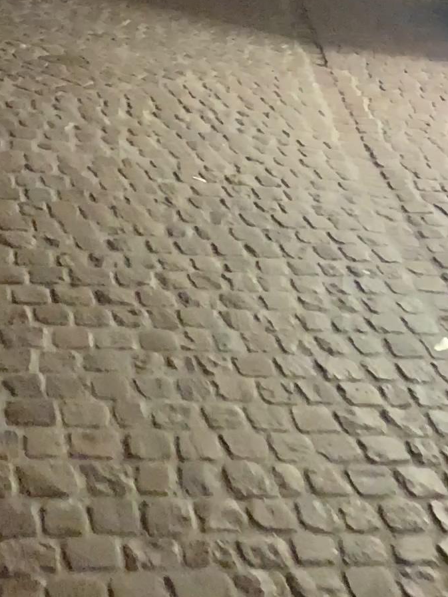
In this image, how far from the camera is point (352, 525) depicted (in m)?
2.11

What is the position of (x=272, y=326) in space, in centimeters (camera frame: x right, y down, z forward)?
(13, 7, 280)

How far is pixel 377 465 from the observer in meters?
2.31

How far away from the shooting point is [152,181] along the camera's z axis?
3555 mm

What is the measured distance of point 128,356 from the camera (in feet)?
8.36

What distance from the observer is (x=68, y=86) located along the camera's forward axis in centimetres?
426

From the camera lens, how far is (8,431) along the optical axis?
220 centimetres

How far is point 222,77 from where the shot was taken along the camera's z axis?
15.6 feet

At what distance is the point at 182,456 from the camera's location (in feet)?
7.31

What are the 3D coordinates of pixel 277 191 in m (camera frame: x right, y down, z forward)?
(0.19, -0.37, 3.67)

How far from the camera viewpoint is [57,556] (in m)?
1.89
